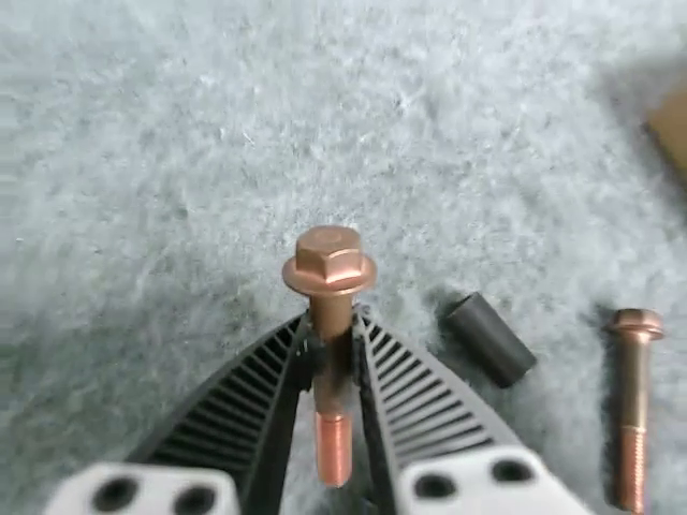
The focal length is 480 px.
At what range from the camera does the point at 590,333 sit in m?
0.20

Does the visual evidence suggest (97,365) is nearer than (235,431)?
No

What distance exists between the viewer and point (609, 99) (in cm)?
25.9

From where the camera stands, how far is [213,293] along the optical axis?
0.18 metres

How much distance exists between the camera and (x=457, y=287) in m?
0.20

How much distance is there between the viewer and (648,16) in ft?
0.96

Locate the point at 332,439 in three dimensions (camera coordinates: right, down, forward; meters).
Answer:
(-0.003, 0.047, 0.125)

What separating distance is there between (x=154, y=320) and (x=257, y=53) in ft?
0.45

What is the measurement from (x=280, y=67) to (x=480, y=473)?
212 mm

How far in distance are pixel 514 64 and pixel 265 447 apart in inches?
9.58

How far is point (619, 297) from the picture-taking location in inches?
8.31

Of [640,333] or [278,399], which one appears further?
[640,333]

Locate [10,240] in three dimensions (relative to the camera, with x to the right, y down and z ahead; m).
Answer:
(-0.125, -0.007, 0.182)

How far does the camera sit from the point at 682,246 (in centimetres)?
22.7

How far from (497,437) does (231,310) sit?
0.409ft

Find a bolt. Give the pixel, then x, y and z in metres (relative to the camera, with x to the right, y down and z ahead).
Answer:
(330, 269), at (-0.003, 0.002, 0.103)

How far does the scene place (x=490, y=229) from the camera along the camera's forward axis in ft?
0.71

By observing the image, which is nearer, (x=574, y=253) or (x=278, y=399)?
(x=278, y=399)
